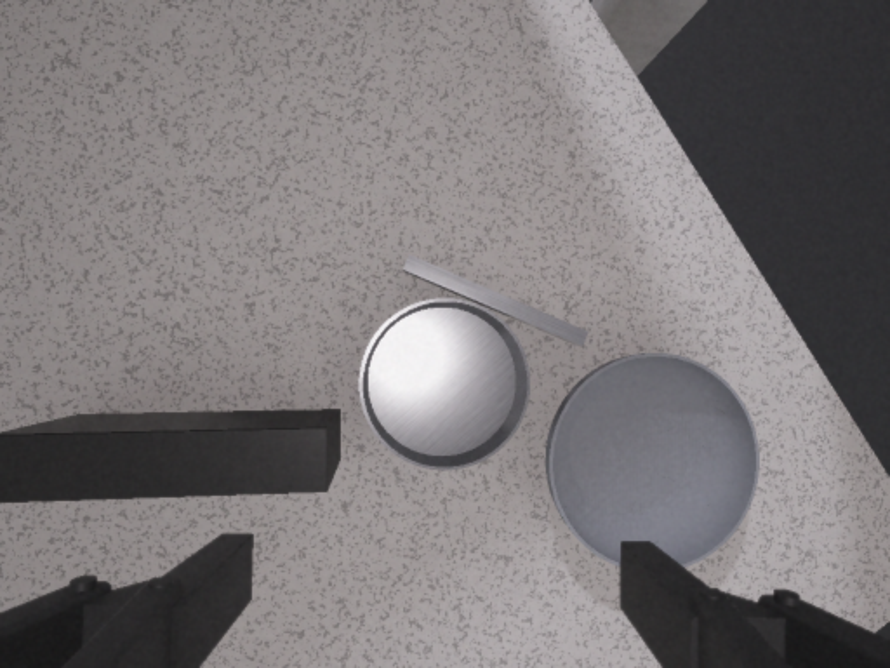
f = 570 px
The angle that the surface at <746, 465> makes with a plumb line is 8 degrees.
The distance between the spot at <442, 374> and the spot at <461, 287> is 0.066m.
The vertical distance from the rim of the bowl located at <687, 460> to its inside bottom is 0.043m.
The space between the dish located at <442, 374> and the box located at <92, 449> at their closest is 0.018m.
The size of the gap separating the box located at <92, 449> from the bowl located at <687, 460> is 0.143m.
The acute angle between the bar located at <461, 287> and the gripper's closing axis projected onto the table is 21 degrees.
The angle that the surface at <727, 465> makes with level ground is 60 degrees.
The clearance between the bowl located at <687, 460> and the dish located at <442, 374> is 0.019m.
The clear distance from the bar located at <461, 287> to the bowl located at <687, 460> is 0.021m.
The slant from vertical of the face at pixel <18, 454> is 90 degrees.
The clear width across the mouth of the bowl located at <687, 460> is 0.146m.
